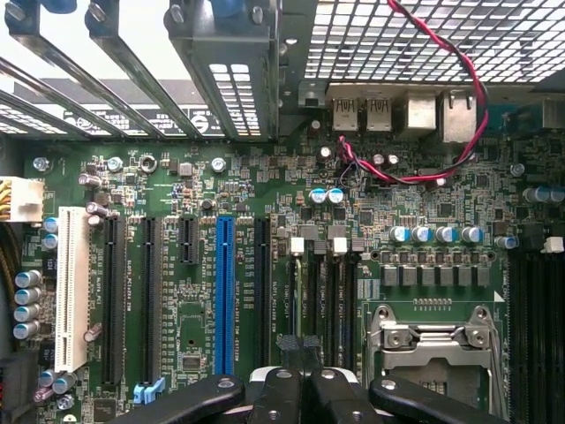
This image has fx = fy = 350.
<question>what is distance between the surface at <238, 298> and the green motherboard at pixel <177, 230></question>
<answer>About 5.1 centimeters.</answer>
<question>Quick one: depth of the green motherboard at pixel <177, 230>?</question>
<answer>About 19.4 centimeters.</answer>
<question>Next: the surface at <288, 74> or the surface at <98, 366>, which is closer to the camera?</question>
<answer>The surface at <288, 74>.</answer>
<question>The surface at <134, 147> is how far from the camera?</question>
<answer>About 19.6 centimeters.</answer>
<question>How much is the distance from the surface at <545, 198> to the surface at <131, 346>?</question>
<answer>About 24.4 centimeters.</answer>
